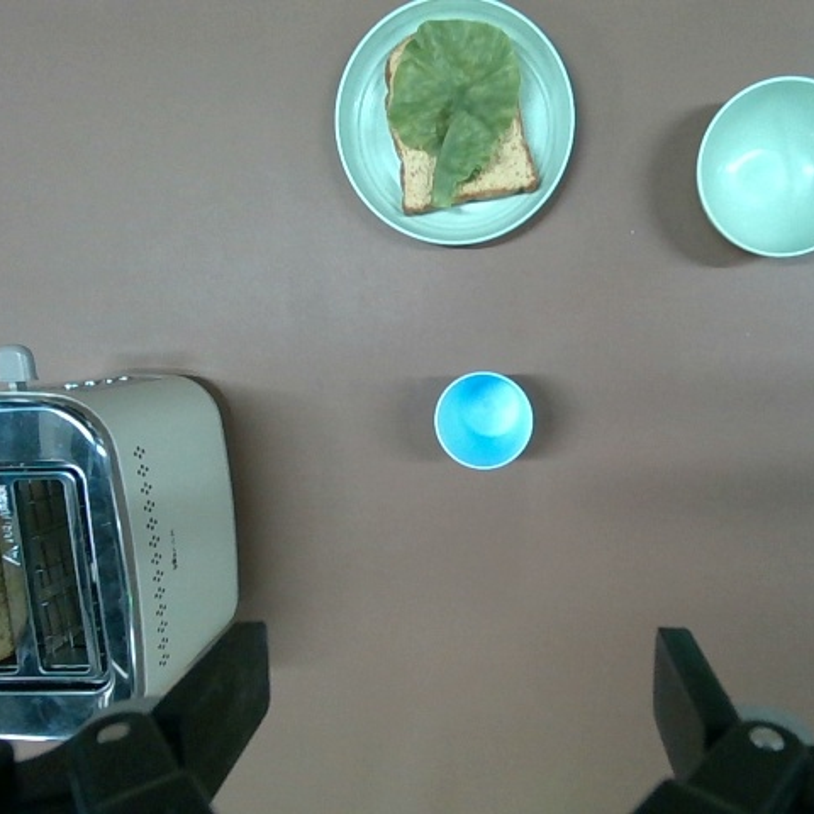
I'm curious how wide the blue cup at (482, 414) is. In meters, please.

Looks like 0.081 meters.

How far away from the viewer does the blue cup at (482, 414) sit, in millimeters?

Its depth is about 584 millimeters.

